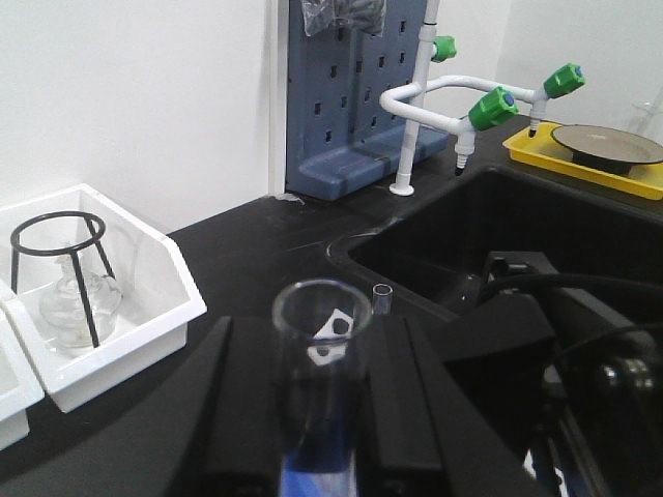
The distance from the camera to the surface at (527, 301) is 27.0 cm.
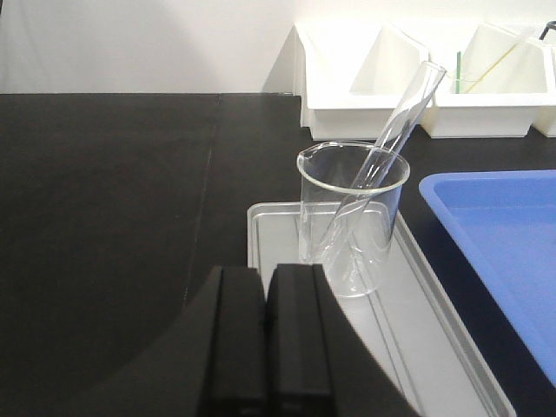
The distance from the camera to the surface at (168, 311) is 31.1 cm.
